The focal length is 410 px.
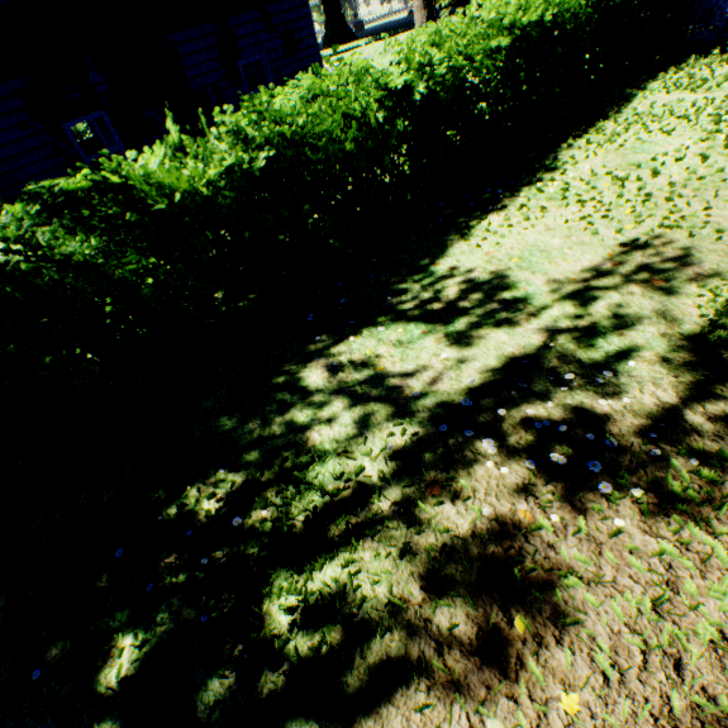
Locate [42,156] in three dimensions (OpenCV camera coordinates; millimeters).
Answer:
(-7248, -4664, 9065)

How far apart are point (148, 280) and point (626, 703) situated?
6501mm

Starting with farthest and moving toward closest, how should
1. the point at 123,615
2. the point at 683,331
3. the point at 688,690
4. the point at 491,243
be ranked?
1. the point at 491,243
2. the point at 683,331
3. the point at 123,615
4. the point at 688,690

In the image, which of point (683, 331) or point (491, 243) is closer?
point (683, 331)

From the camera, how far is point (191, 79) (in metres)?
10.8

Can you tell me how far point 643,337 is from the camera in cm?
404

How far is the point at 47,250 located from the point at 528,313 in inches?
201

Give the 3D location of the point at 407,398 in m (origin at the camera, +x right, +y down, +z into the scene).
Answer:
(0.43, 0.35, 4.12)

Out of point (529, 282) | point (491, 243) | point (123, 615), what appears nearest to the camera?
point (123, 615)

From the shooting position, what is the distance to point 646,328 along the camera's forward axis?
412cm

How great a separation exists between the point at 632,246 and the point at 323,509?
4937mm

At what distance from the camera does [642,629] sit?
7.74 feet

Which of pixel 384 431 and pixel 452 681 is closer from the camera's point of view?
pixel 452 681

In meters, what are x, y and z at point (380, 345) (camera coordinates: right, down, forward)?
(0.19, -0.22, 4.87)

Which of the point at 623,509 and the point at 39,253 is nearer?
the point at 623,509

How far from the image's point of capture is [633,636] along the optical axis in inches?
92.3

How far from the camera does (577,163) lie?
742cm

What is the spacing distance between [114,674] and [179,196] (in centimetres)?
455

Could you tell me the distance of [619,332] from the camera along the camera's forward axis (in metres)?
4.16

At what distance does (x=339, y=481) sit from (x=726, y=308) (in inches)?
162

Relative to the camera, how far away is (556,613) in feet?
8.22

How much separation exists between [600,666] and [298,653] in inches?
71.1

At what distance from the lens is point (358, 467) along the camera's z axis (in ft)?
11.6
